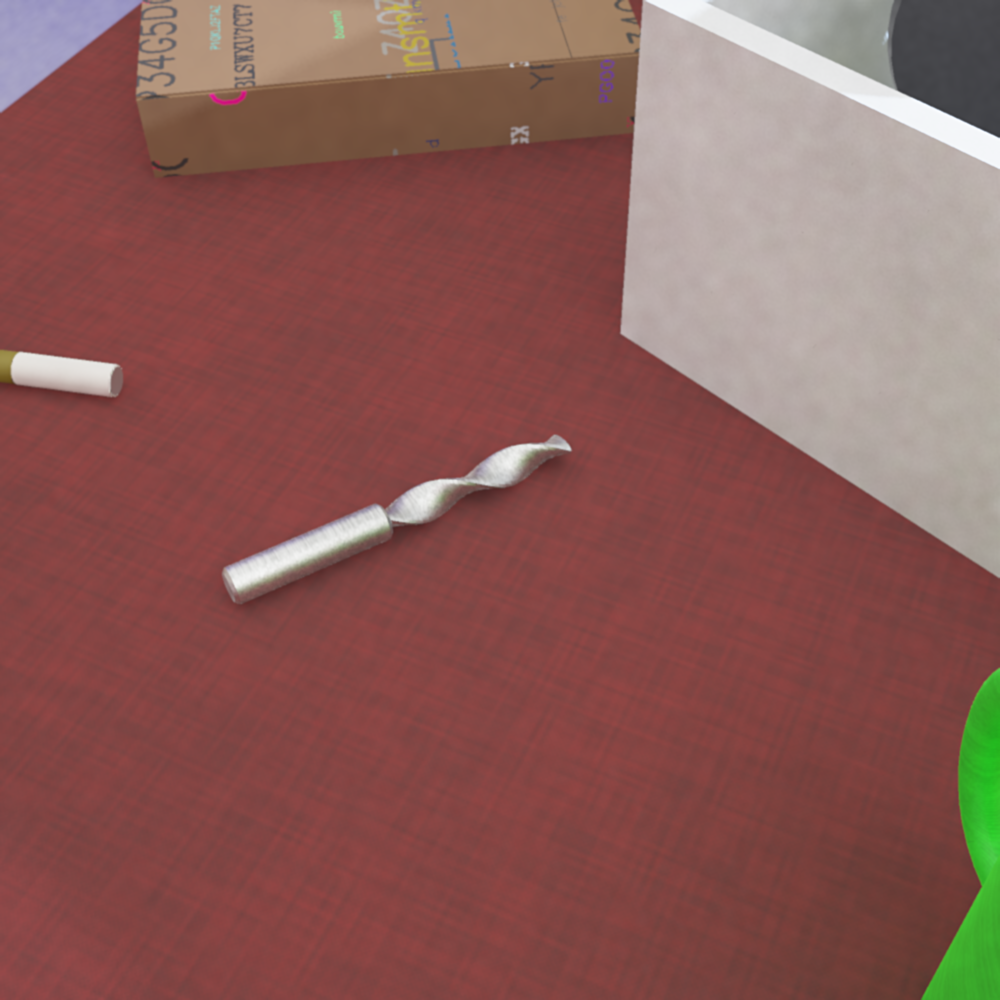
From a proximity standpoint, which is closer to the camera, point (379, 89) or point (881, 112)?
point (881, 112)

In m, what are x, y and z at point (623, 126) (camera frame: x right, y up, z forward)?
(0.049, 0.147, 0.539)

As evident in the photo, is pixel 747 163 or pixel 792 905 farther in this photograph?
pixel 747 163

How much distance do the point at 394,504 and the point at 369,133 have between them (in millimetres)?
189

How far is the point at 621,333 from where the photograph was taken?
0.461m

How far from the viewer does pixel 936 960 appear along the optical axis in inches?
12.38

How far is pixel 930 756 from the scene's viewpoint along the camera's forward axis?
1.150ft

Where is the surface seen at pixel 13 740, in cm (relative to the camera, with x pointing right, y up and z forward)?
(-12.7, -6.3, 35.8)

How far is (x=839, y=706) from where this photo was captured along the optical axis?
0.361 m

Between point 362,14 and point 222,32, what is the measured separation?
5.5cm

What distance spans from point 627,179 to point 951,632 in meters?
0.228

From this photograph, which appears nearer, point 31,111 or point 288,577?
point 288,577

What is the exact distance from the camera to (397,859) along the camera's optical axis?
1.094 feet

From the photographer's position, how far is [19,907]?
32.6cm

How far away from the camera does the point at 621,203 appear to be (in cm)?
51.1

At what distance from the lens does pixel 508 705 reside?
0.363m

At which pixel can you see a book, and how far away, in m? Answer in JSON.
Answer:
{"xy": [377, 78], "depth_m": 0.509}
